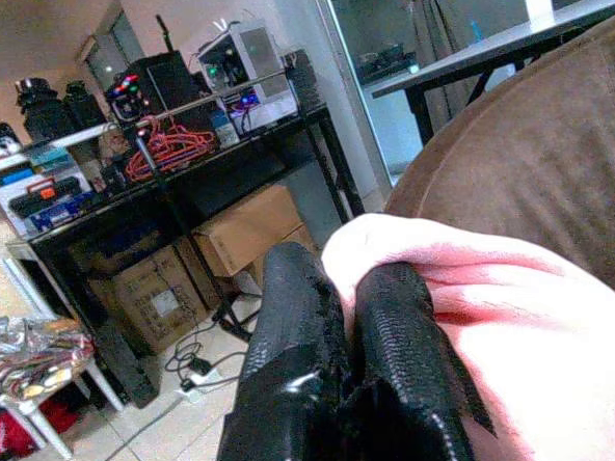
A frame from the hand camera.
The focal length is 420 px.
### I need to know: is the surface at [609, 294] over 4 centimeters from the camera? Yes or no?
Yes

### I need to know: is the surface at [529, 78] over 100 centimeters from the camera? Yes or no?
No

### I need to know: is the surface at [518, 310] over 20 centimeters from the camera? Yes or no?
No

### I need to know: is the surface at [517, 272] over 20 centimeters from the camera? Yes or no?
No

### I need to know: is the surface at [460, 209] over 90 centimeters from the camera? Yes or no?
No

### I need to know: is the surface at [21, 329] over 50 centimeters from the camera? Yes or no?
Yes

### From the camera's point of view, is the surface at [554, 293] more than 3.5 centimeters away? Yes or no?
Yes

